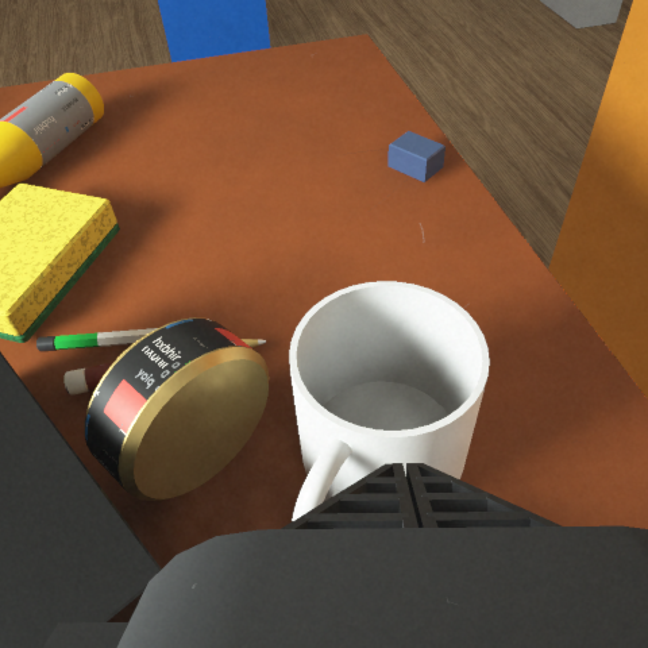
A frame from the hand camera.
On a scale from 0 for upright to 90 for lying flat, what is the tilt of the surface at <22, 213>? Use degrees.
90 deg.
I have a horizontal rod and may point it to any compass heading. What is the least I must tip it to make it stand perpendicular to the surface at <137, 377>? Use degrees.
71 deg.
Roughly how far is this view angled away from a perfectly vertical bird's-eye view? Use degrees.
42 deg.
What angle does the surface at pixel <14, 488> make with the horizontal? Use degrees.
0 deg.
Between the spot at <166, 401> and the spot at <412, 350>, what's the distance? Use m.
0.131 meters.
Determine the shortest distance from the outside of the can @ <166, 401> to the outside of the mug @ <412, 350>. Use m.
0.016 meters.
